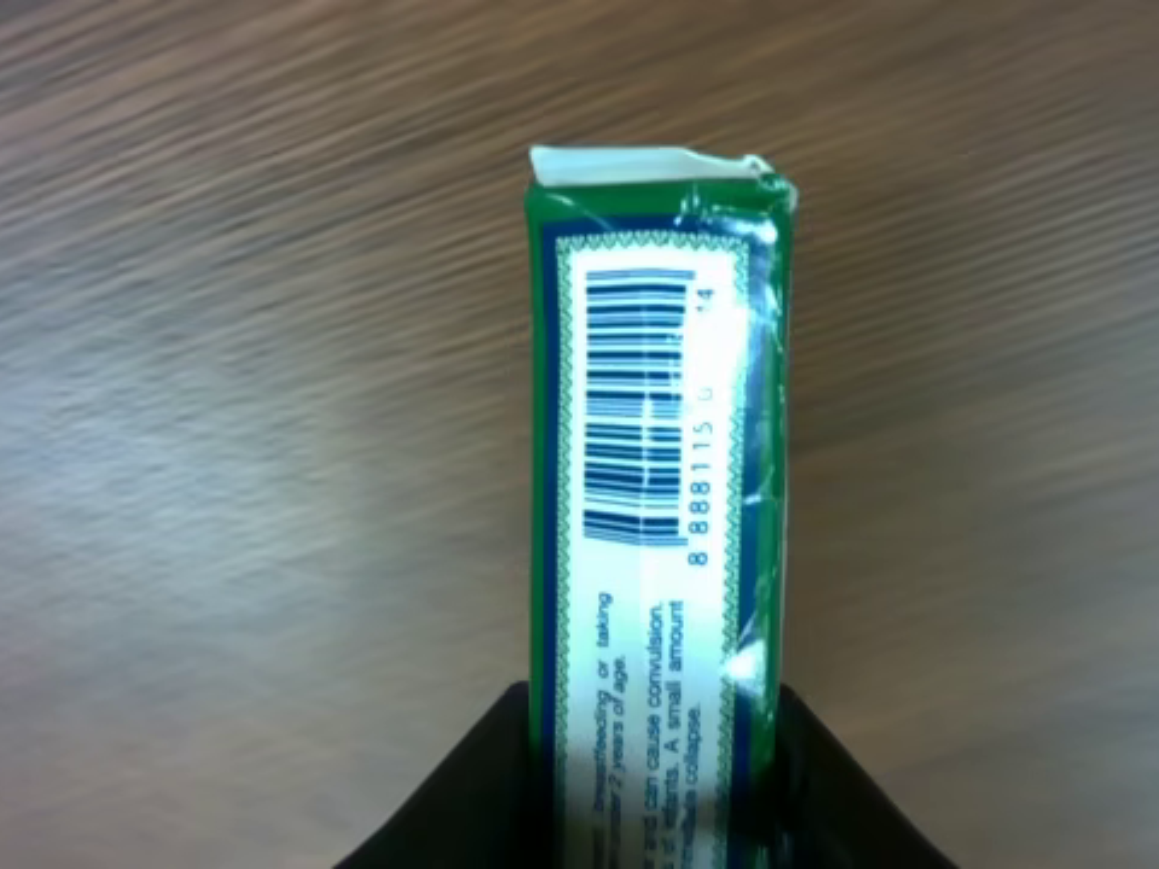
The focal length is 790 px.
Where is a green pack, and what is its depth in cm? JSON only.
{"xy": [662, 220], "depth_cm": 7.0}
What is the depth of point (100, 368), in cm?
12.1
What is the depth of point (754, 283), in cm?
7.0
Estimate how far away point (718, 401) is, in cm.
7.0
